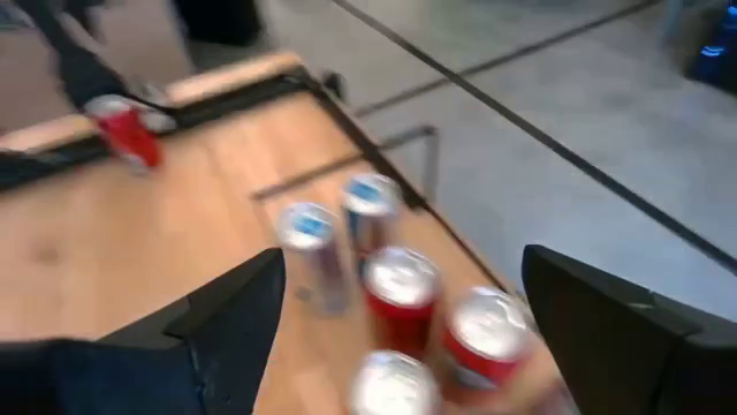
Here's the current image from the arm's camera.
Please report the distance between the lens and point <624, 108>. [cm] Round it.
198 cm

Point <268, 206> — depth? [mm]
582 mm

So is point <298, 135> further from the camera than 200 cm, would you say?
No

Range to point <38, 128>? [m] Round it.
0.75 m

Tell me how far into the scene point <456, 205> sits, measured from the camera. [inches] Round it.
64 in

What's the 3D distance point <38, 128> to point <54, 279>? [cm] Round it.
42 cm

